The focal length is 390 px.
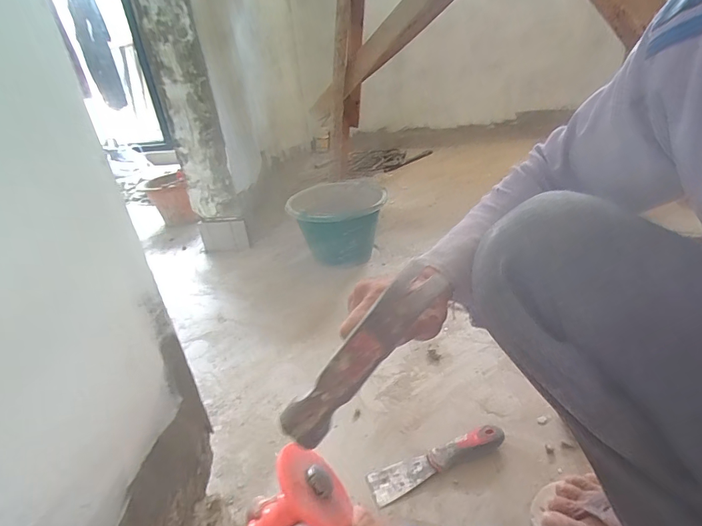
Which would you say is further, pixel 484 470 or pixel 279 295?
pixel 279 295

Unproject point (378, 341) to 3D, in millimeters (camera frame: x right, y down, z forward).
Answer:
(15, 45, 225)

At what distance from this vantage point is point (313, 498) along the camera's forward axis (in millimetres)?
303

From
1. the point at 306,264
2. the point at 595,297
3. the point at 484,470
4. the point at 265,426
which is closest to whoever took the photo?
the point at 595,297

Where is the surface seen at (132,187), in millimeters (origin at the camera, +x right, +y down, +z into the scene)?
(-888, -308, 1598)

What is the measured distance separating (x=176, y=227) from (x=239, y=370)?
759 mm

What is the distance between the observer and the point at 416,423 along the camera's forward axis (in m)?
0.609

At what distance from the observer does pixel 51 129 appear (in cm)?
26.1

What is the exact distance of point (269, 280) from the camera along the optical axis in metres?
1.050

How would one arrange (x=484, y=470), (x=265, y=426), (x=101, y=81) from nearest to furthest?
(x=484, y=470), (x=265, y=426), (x=101, y=81)

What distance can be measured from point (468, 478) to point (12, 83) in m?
0.609

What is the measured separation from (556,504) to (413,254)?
2.328 ft

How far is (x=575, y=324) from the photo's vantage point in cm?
26.7

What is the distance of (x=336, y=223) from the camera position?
0.948m

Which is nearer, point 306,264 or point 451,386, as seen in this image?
point 451,386

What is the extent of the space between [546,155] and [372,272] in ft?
2.185

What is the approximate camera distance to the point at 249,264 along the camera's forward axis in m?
1.124

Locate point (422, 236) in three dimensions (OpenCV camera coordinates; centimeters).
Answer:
(21.9, -8.0, 120.0)

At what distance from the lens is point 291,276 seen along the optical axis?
41.59 inches

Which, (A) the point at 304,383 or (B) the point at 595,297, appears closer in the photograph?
(B) the point at 595,297

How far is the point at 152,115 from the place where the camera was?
215.1 centimetres

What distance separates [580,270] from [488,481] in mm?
386

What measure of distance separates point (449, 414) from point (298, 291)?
19.51 inches
